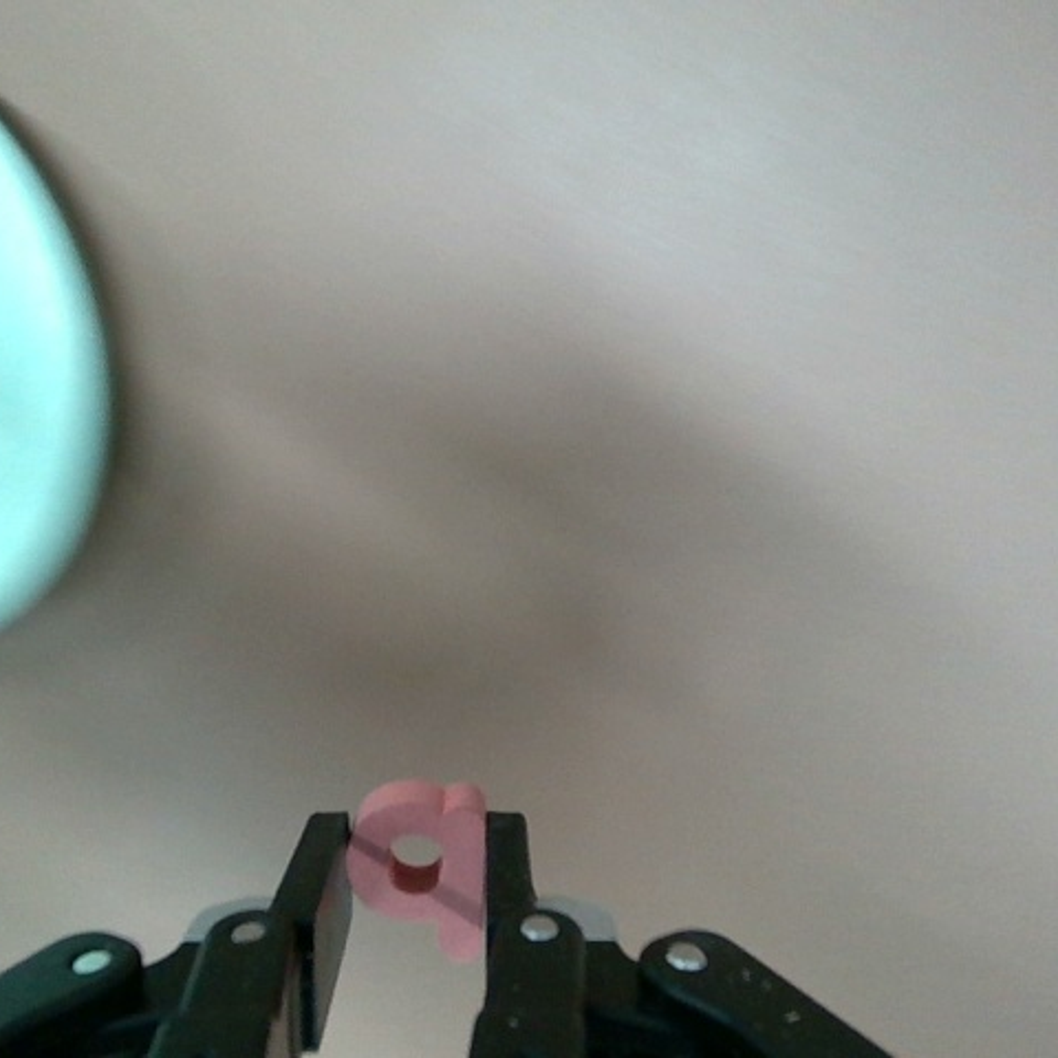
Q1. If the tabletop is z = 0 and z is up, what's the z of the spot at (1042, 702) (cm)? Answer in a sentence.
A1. It's 0.0 cm up.

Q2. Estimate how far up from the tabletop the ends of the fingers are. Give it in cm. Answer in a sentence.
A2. The drop is 11.2 cm.

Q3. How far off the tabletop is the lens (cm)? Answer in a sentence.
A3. It's 24.7 cm up.

